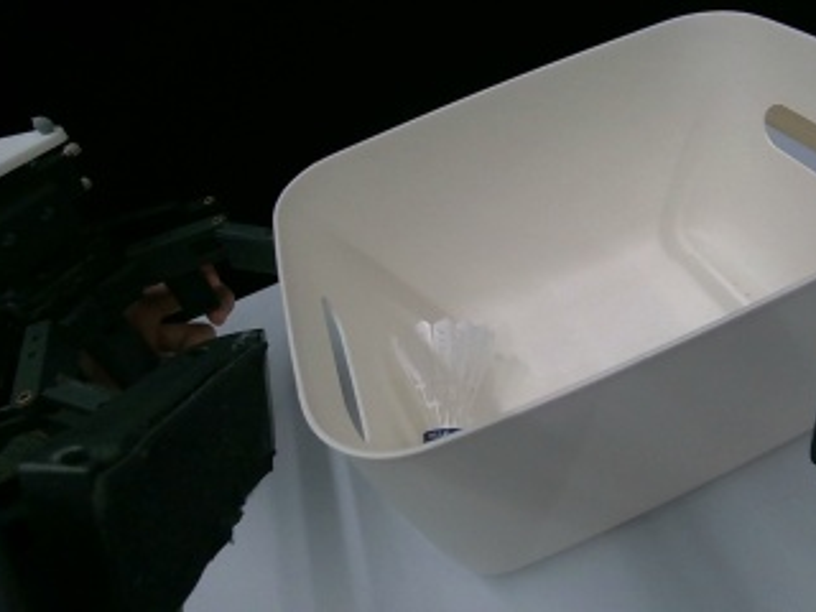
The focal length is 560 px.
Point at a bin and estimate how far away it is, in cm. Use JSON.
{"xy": [687, 205], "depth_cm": 36.9}
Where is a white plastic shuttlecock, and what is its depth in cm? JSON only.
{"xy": [444, 358], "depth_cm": 34.5}
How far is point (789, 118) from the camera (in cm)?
43.3
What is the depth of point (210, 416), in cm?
7.1
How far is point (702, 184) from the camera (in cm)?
35.3
